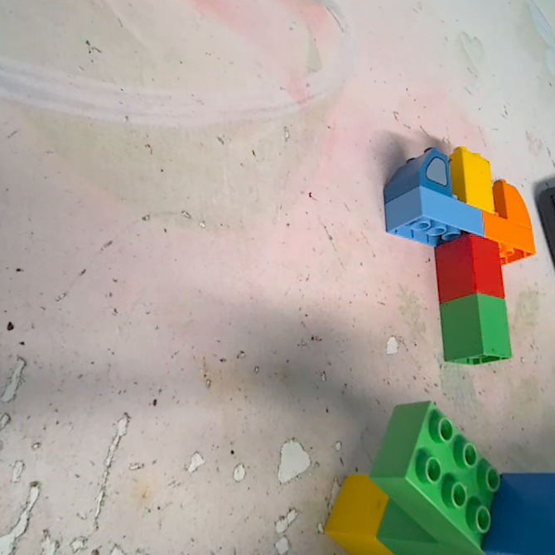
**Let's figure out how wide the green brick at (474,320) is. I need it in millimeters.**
43mm

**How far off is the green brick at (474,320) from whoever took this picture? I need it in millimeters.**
359mm

